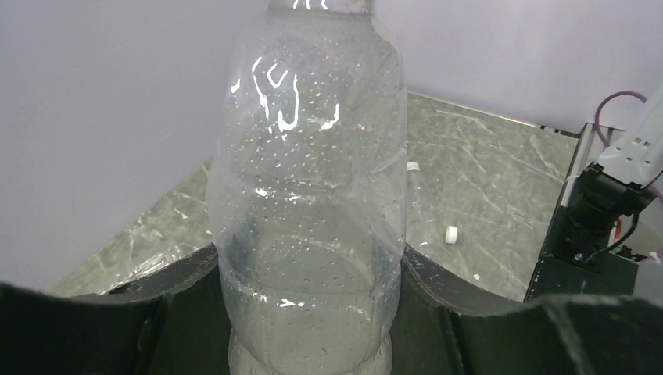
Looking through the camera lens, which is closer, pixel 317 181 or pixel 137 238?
pixel 317 181

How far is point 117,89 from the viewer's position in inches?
23.40

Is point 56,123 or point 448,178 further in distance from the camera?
point 448,178

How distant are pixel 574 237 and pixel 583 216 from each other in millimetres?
37

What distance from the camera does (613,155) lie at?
0.458 meters

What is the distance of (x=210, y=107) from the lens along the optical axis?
30.23 inches

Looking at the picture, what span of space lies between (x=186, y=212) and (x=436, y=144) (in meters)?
0.566

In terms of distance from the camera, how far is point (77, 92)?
54.7cm

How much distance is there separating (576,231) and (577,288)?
0.337 feet

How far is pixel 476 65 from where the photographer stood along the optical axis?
809 millimetres

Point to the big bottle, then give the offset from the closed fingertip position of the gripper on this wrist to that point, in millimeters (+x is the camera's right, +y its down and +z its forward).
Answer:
(309,196), offset (1, -16, -72)

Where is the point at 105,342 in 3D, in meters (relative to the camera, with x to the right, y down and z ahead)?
(-0.035, 0.024, 0.052)

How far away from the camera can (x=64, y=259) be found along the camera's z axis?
62.1 cm

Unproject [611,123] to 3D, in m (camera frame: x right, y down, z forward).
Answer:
(0.612, -0.144, 0.727)

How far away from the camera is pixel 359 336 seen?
0.072 m

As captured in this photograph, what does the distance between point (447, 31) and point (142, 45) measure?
65.6 centimetres

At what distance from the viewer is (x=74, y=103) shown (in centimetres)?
54.9

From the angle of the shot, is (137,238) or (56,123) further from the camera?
(137,238)
